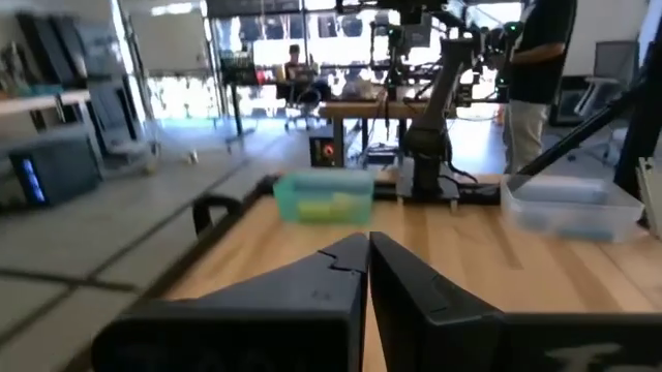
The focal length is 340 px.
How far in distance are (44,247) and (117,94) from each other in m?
2.217

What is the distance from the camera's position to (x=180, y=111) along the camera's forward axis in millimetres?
4664

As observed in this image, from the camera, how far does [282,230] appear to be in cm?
60.8

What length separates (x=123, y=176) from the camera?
343.7 cm

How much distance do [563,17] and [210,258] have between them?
2.378 m

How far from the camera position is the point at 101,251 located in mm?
2119

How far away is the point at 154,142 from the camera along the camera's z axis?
3949 millimetres

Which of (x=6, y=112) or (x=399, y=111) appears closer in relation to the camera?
(x=399, y=111)

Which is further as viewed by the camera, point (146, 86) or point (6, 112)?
point (146, 86)

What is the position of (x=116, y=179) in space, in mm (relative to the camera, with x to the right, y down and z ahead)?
(-2193, -104, 3346)

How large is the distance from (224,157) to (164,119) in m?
1.507

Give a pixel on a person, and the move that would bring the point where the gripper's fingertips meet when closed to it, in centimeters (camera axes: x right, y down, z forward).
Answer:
[536, 62], offset (123.1, -80.1, 192.9)

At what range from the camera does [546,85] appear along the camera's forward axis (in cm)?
205.5

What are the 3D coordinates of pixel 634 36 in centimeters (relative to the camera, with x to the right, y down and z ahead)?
(299.3, -152.6, 331.1)

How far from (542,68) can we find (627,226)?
6.223 ft

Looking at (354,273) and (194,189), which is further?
(194,189)

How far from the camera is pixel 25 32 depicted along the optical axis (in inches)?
128.69

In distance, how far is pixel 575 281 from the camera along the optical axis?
0.450 m
